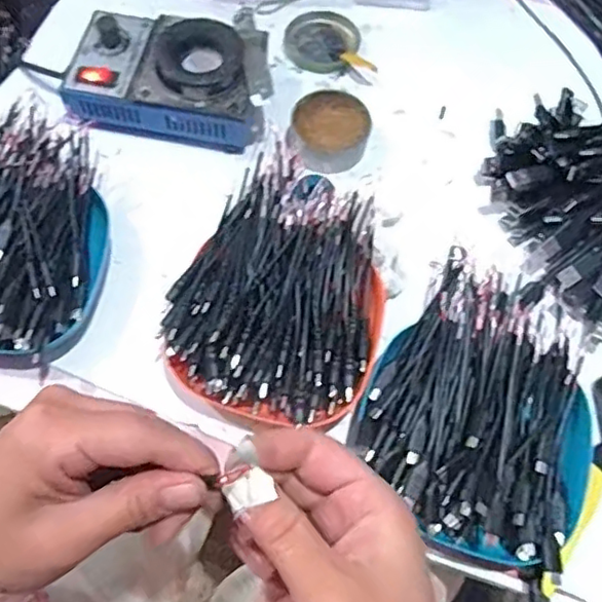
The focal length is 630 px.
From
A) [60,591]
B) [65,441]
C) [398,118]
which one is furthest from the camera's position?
[398,118]

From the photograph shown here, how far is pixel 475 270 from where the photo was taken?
42.5 centimetres

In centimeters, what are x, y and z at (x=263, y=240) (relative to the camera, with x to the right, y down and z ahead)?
(-2.5, -4.0, 41.8)

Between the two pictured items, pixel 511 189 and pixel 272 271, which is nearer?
pixel 272 271

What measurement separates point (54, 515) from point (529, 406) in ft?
0.931

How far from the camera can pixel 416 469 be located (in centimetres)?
37.4

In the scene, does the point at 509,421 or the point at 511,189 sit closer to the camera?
the point at 509,421

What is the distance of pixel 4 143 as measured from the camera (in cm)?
44.5

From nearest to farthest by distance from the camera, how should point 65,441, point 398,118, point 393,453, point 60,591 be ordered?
point 65,441, point 393,453, point 60,591, point 398,118

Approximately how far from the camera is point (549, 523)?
37.6 cm

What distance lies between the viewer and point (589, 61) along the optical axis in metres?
0.563

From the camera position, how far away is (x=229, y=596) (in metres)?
0.488

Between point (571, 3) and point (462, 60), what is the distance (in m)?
0.132

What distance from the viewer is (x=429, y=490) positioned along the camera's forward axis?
0.372 metres

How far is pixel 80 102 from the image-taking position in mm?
477

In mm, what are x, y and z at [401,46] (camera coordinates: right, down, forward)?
(90, -229, 565)

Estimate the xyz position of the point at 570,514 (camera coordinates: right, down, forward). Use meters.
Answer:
(0.158, 0.125, 0.380)

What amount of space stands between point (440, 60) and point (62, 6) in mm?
353

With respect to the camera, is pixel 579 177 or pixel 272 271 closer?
pixel 272 271

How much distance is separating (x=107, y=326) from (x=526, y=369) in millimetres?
282

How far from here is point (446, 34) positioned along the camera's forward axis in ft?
1.888

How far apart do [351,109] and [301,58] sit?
0.087 metres

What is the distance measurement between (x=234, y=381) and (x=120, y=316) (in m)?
0.109
